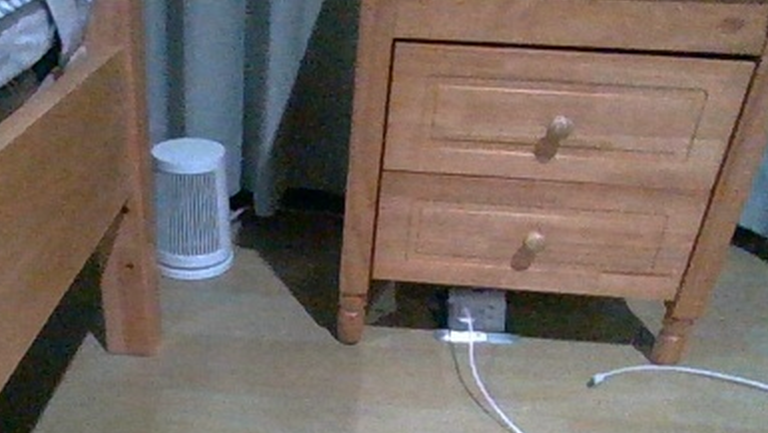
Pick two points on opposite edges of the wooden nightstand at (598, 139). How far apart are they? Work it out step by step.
True size ≈ 44.4 cm
Opposite edges: (353, 123), (763, 150)
Apparent size = √((763 - 353)² + (150 - 123)²) = 411 px
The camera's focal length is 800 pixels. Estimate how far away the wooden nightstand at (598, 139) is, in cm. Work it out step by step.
Depth = focal length × true size / apparent size = 800 × 44.4 / 411 = 86.4 cm
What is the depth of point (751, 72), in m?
0.822
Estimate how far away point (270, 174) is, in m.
1.306
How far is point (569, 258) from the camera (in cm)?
95.3
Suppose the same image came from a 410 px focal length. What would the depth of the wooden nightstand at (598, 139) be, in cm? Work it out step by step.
Depth = focal length × true size / apparent size = 410 × 44.4 / 411 = 44.3 cm
